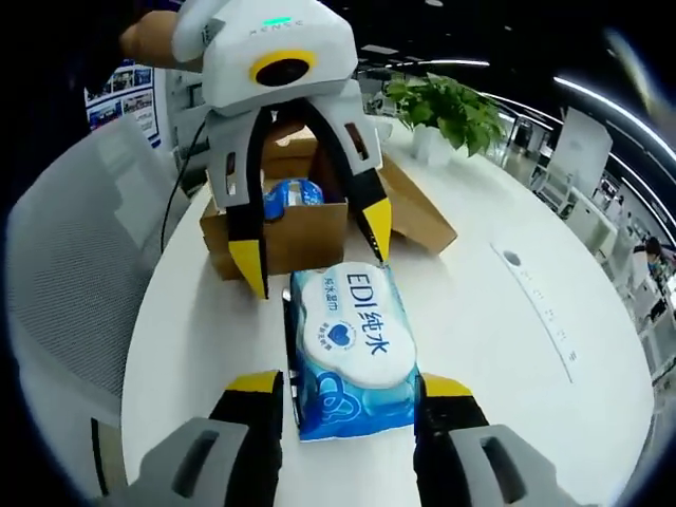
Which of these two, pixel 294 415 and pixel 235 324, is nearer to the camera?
pixel 294 415

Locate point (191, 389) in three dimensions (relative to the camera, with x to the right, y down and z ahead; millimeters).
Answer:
(-151, 113, 152)

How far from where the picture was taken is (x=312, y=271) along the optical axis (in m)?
0.191

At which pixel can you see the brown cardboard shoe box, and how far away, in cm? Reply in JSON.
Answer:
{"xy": [306, 238], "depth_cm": 23.0}

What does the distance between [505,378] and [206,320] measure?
340 mm

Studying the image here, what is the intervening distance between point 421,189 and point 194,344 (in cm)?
51.0

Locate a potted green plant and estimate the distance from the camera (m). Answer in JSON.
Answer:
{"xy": [444, 106], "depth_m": 0.447}

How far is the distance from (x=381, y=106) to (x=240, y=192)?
20.807 ft

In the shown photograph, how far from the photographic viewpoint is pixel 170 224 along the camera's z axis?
32.1 cm

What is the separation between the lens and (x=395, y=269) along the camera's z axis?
0.284 meters

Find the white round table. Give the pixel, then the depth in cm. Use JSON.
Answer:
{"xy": [496, 349], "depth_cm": 21.1}

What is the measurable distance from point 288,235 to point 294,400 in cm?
15.9

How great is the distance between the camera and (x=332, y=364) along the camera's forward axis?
12.5cm

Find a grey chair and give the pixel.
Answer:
(74, 264)

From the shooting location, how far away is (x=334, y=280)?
0.582 ft

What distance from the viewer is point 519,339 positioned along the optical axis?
8.65 inches

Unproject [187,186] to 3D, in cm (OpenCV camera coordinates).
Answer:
(-169.2, -88.9, 175.0)

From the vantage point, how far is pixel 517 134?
377.9 centimetres

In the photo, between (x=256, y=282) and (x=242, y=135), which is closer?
(x=242, y=135)

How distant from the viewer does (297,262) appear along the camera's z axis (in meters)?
0.251

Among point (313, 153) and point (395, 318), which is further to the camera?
point (313, 153)
